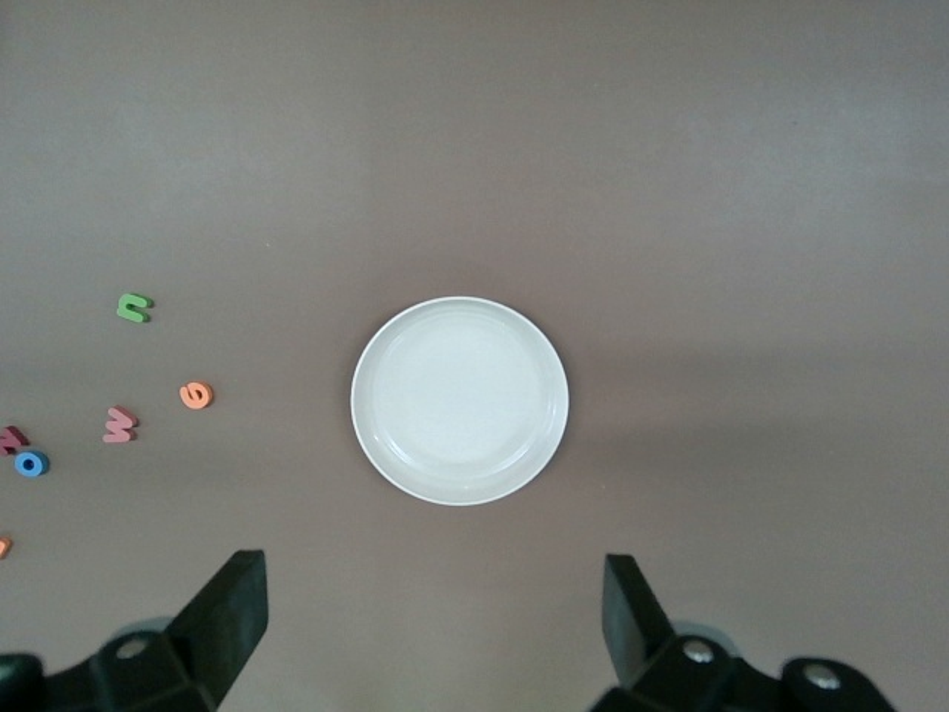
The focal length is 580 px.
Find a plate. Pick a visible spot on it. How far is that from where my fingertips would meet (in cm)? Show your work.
Where the fingertips would meet: pixel (440, 567), depth ≈ 16.4 cm
Plate: pixel (460, 399), depth ≈ 54.4 cm
Forward = object depth - fingertip depth = 54.4 - 16.4 = 38.0 cm
Right of the fingertips ≈ -0.6 cm
Down from the fingertips ≈ -2.1 cm
Straight-line distance = √(forward² + right² + down²) = √(38.0² + (-0.6)² + (-2.1)²) = 38.1 cm
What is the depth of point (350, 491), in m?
0.565
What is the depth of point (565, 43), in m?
0.485
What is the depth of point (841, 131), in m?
0.504
